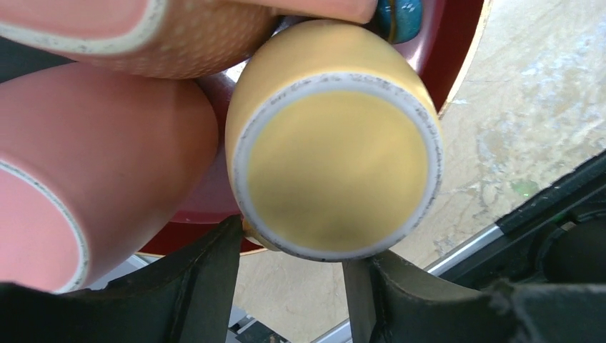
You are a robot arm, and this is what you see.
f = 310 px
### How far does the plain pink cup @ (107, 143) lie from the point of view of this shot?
about 9.8 cm

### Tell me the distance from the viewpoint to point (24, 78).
about 10.4 cm

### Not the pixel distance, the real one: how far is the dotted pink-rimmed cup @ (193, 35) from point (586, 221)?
about 24.4 cm

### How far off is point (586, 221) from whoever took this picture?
about 19.2 cm

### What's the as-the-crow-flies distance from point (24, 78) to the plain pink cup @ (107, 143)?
about 4.0 cm

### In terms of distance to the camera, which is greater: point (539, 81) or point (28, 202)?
point (539, 81)

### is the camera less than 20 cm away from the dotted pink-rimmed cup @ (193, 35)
yes

